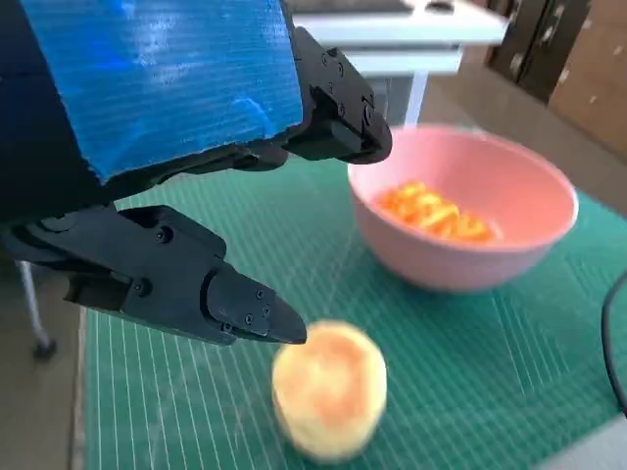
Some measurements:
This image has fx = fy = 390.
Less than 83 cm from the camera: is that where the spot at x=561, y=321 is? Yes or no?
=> yes
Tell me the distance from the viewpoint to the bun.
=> approximately 23 cm
